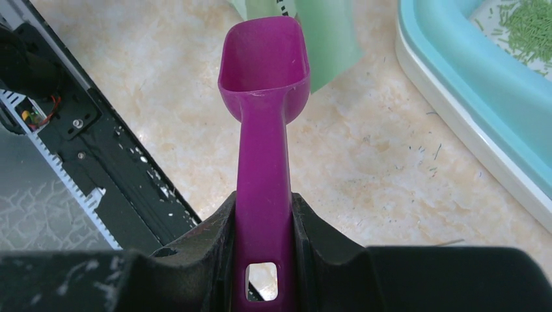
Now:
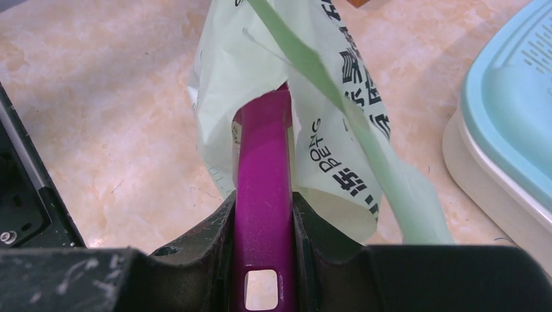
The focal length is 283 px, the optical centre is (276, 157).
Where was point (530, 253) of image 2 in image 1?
[447, 121]
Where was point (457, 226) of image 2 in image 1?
[399, 104]
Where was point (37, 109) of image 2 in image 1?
[66, 24]
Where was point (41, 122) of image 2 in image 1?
[72, 35]
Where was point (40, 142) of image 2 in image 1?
[76, 52]
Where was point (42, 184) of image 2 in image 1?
[88, 86]
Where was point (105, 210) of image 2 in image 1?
[137, 103]
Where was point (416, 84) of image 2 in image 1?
out of view
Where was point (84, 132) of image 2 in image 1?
[108, 42]
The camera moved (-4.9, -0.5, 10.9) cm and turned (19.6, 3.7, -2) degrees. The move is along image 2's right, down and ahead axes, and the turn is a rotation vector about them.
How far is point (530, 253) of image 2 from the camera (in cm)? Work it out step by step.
Match in image 1: (447, 121)
Lens distortion: small
Without the rotation = (447, 121) rotated by (-19.6, -3.7, 2) degrees = (425, 224)
Shift in x = 425 - 530 = -105 px
Pixels from centre = 425 - 276 = 149 px
Depth = (focal length * move right - pixels from centre * move ahead) / shift = (283 * (-4.9) - 149 * 10.9) / (-105) = (-1386.7 - 1624.1) / (-105) = -3010.8 / (-105) = 28.7 cm
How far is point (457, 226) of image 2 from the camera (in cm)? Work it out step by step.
Match in image 1: (399, 104)
Lens distortion: small
Without the rotation = (399, 104) rotated by (-19.6, -3.7, 2) degrees = (377, 206)
Shift in x = 377 - 457 = -80 px
Pixels from centre = 377 - 276 = 101 px
Depth = (focal length * move right - pixels from centre * move ahead) / shift = (283 * (-4.9) - 101 * 10.9) / (-80) = (-1386.7 - 1100.9) / (-80) = -2487.6 / (-80) = 31.1 cm
